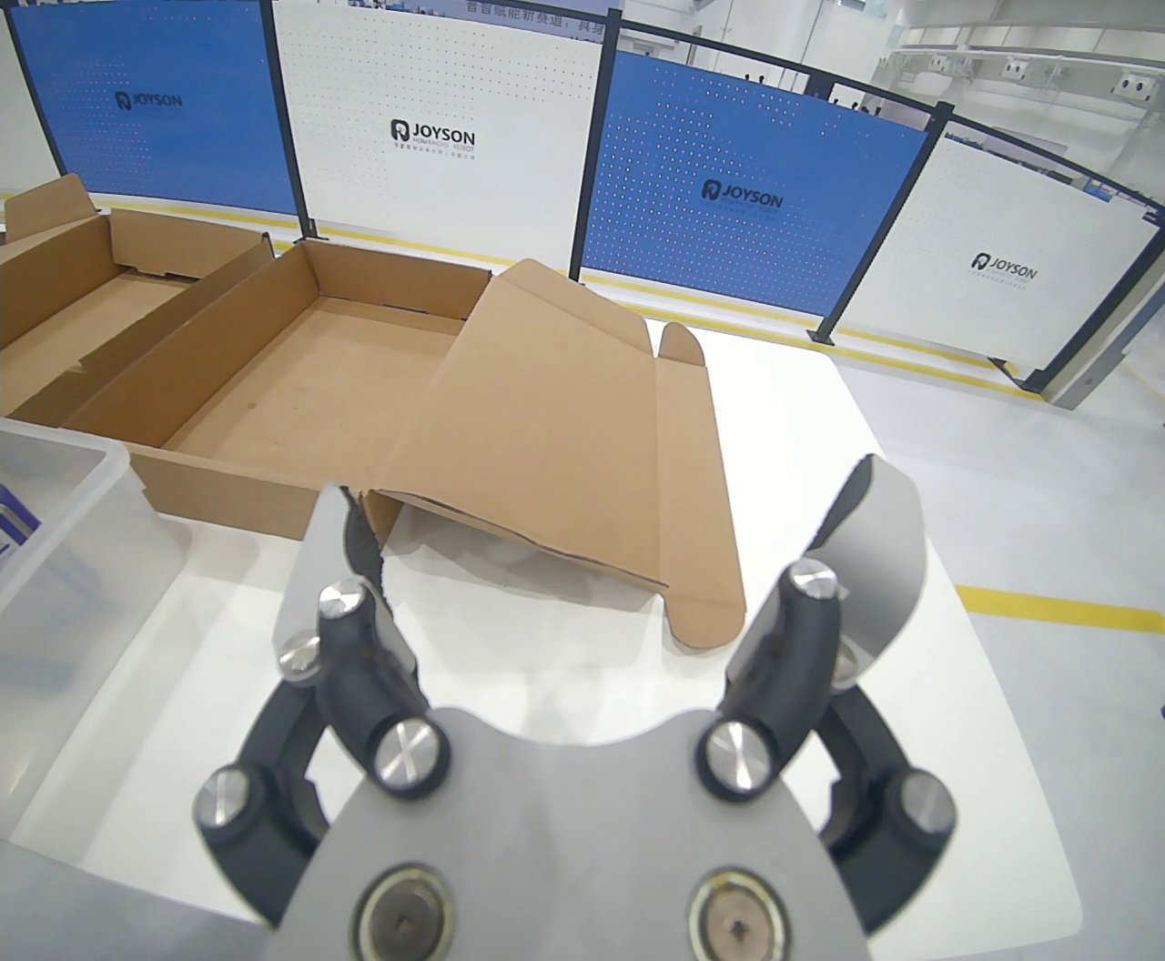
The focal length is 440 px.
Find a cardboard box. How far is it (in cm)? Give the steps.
Location: (535, 421)
Endpoints: (165, 339), (724, 482)
Size in the image = sqrt((724 - 165)^2 + (482 - 339)^2) = 577 px
Actual size ≈ 48.1 cm
Depth = focal length * actual size / size in the image = 440 * 48.1 / 577 = 36.7 cm
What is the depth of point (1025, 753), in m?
0.27
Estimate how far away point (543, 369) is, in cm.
39.8
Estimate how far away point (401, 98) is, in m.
1.90
